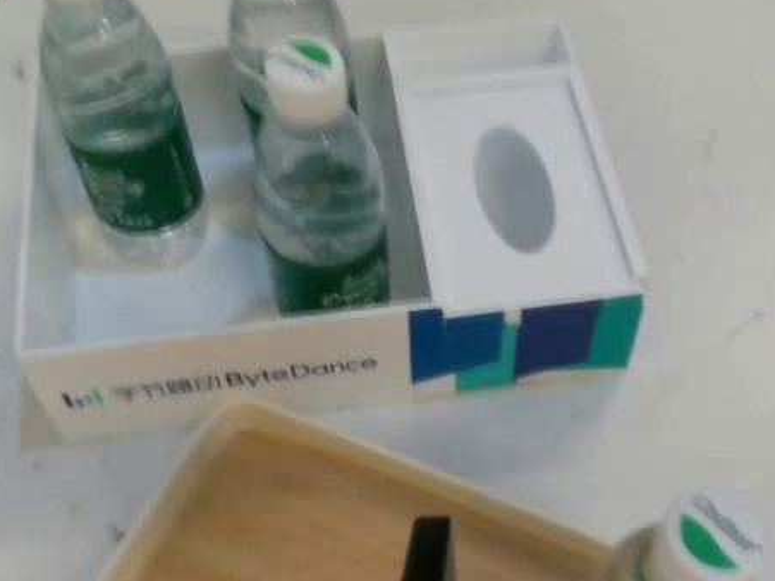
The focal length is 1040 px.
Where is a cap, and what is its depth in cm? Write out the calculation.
Location: (306, 71)
Endpoints: (305, 36), (305, 122)
Size in pixels = 122 - 36 = 86 px
Actual size ≈ 3.5 cm
Depth = focal length * actual size / size in pixels = 1040 * 3.5 / 86 = 42.3 cm
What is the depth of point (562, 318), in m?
0.51
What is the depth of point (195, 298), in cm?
58.5
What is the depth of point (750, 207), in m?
0.64
